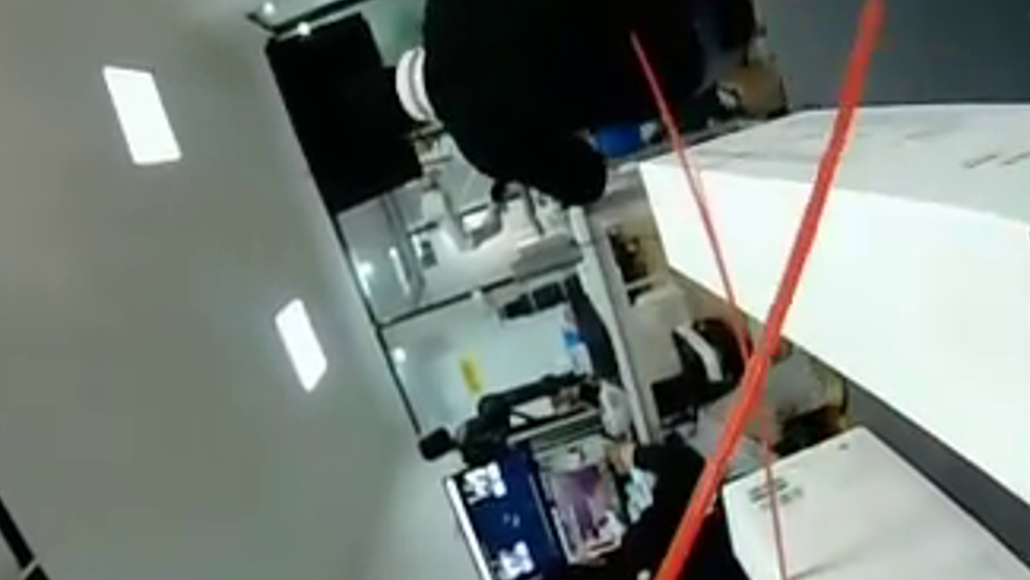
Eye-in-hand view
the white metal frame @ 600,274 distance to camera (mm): 1850
